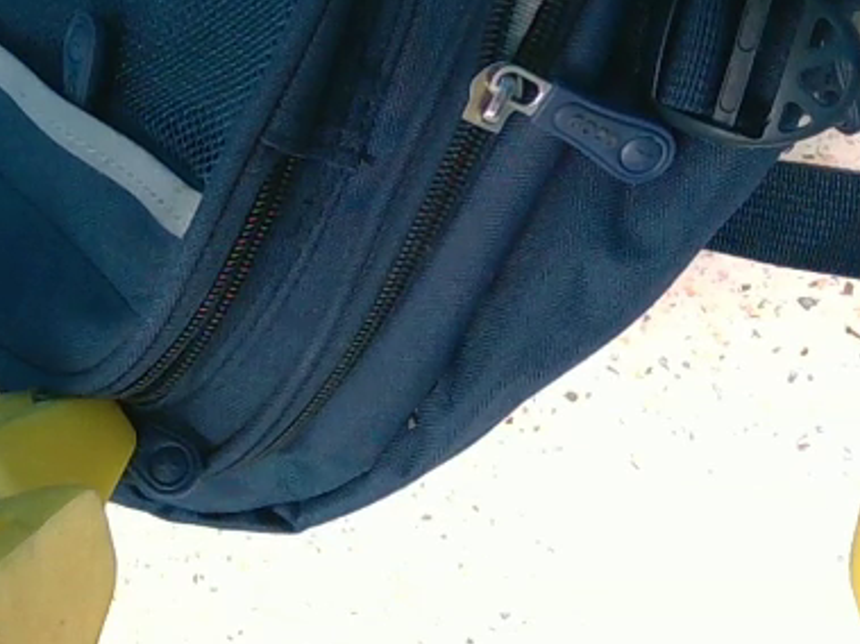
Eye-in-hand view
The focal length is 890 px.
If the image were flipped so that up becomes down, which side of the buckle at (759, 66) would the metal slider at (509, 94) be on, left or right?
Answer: left
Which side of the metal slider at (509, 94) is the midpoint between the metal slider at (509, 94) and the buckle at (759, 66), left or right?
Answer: right
